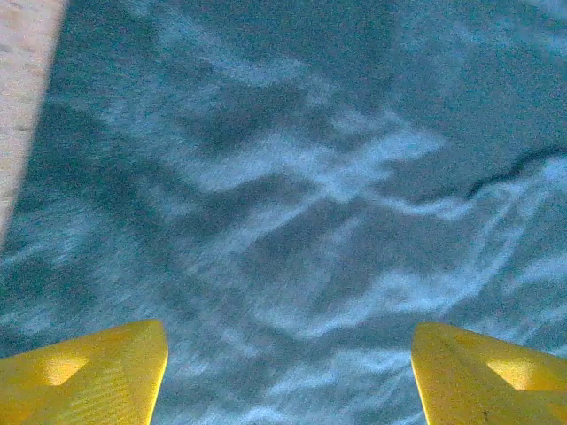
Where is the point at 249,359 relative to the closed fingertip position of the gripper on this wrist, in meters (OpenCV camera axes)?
(-0.017, 0.035, 0.068)

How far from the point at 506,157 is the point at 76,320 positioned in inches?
8.77

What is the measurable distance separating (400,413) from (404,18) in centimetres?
21.8

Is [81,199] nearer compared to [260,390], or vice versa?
[81,199]

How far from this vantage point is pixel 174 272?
0.14 m

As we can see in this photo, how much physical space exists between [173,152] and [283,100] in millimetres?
48

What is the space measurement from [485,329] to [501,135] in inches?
4.87

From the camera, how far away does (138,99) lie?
4.69 inches

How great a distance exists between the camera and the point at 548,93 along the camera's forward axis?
0.19m

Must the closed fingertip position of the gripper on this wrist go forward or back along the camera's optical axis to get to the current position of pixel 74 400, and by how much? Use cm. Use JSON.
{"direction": "back", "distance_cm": 3.8}

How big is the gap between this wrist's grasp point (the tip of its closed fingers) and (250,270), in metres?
0.06

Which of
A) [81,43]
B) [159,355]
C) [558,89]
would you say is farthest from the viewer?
[558,89]

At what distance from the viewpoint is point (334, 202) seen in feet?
0.52

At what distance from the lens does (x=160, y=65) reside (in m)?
0.12

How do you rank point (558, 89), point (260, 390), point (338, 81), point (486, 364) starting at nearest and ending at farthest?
point (486, 364) < point (338, 81) < point (260, 390) < point (558, 89)

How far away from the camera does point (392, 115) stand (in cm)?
15.7

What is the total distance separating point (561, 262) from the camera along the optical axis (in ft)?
0.76

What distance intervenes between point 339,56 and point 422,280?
0.12m

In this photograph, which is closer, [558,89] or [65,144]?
[65,144]

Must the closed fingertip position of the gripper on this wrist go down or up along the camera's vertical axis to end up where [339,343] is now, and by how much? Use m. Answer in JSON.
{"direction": "down", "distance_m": 0.034}

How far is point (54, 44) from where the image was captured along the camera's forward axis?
0.351ft

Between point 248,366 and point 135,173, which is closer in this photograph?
point 135,173

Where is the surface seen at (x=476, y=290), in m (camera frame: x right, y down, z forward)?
(0.117, 0.048, 0.208)

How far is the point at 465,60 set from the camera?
164 mm

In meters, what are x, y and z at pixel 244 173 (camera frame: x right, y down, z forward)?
(-0.015, -0.015, 0.139)

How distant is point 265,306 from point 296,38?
11.4 centimetres

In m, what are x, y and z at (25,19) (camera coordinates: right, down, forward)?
(-0.078, -0.058, 0.103)
